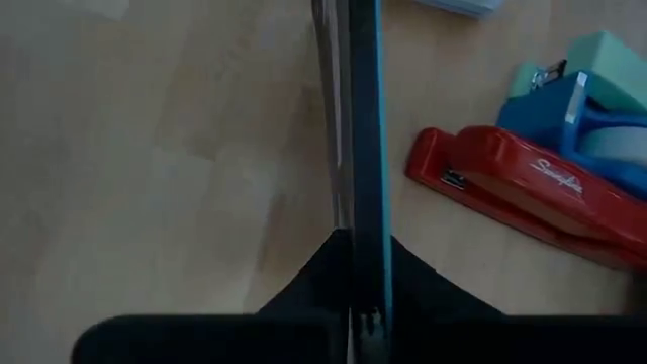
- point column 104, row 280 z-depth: 210 millimeters
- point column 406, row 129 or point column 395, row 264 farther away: Point column 406, row 129
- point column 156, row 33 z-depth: 224 millimeters
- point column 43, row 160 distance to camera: 210 millimeters
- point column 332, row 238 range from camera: 94 millimeters
